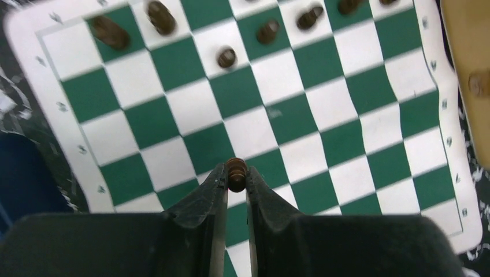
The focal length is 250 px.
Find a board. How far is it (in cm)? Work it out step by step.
Pixel: (289, 121)
Edge pixels: (51, 126), (459, 126)
Size in pixels = 459 - 51 = 408 px
Physical size: about 35.6 cm
Distance from the camera = focal length * physical size / size in pixels = 250 * 35.6 / 408 = 21.8 cm
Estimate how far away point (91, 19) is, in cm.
19.1
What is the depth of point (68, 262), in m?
0.030
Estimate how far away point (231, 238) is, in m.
0.226
